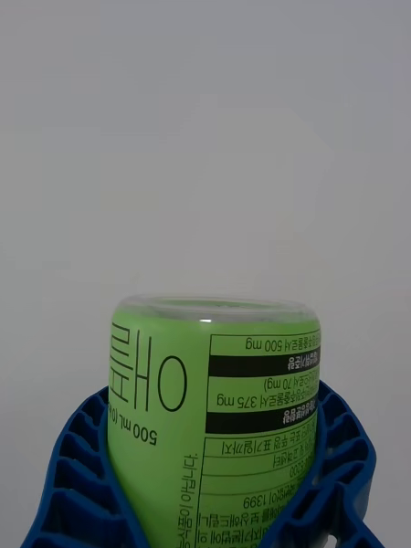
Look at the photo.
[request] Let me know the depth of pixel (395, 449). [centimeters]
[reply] 24.9 centimeters
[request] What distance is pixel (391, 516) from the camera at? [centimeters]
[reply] 24.7 centimeters
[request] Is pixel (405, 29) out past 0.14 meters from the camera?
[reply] yes
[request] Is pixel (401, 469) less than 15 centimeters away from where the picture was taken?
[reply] no
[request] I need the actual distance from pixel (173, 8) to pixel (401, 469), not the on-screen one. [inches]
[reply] 14.7 inches
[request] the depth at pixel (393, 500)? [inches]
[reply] 9.7 inches
